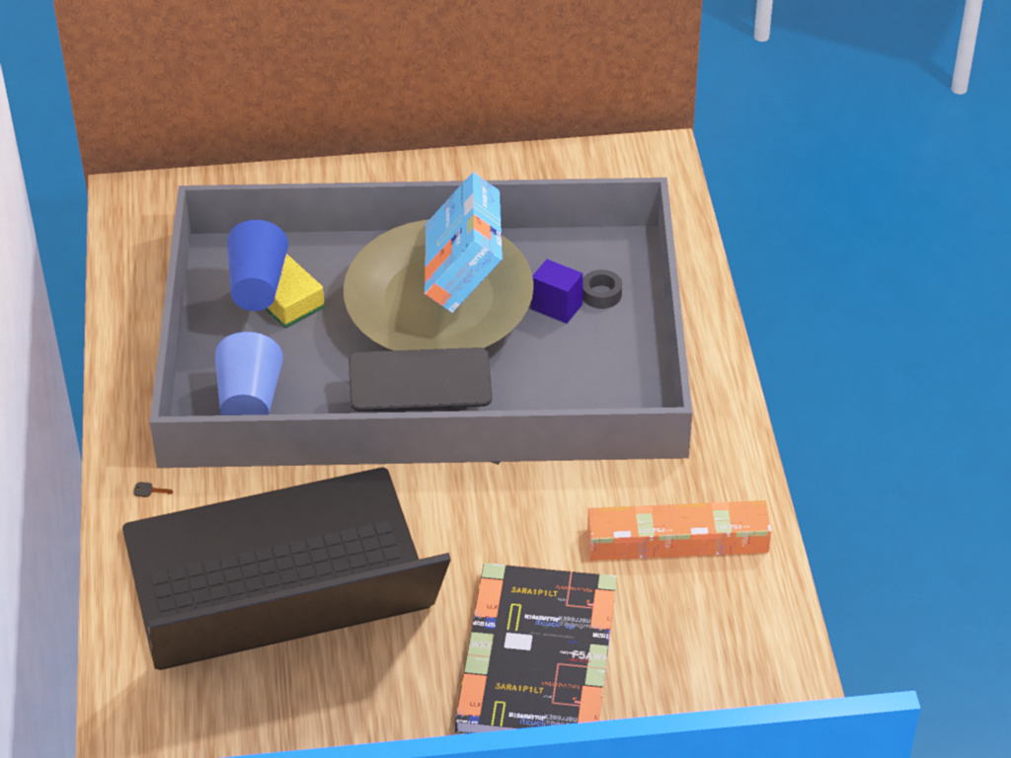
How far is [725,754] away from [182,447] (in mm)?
773

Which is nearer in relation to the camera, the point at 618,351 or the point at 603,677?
the point at 603,677

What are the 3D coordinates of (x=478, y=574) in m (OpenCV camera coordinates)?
(-0.029, 0.211, 2.460)

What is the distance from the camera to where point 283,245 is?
2.702 meters

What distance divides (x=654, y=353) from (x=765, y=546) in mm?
322

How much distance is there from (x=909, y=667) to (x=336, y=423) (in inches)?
42.95

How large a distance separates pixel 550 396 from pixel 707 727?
0.667 metres

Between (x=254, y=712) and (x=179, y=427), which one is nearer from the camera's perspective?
(x=254, y=712)

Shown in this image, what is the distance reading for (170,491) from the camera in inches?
100.13

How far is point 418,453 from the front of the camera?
8.407ft

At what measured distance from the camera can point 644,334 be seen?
271.4 cm

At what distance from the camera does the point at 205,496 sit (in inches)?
100.03

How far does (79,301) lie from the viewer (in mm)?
3756

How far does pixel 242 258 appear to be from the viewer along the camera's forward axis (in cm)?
266.0

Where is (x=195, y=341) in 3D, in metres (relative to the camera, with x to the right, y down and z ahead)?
(-0.368, -0.045, 2.710)

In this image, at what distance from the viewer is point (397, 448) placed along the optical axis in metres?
2.556

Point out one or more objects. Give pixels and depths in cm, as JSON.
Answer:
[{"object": "block", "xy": [557, 291], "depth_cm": 269.8}]

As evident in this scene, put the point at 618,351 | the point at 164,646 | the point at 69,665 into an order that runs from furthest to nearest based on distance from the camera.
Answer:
the point at 69,665 → the point at 618,351 → the point at 164,646
